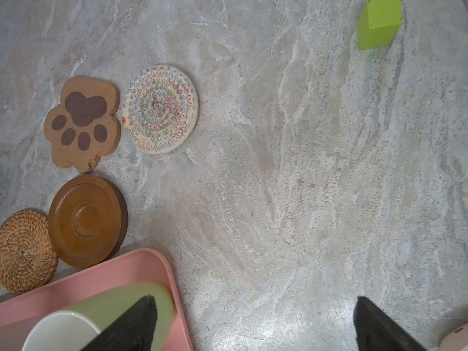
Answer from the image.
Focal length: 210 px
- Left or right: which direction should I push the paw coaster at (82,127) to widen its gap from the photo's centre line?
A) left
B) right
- A)
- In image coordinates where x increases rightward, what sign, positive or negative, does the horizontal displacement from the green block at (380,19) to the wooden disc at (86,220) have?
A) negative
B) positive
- A)
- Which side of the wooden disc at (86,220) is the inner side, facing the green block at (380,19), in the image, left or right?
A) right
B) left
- A)
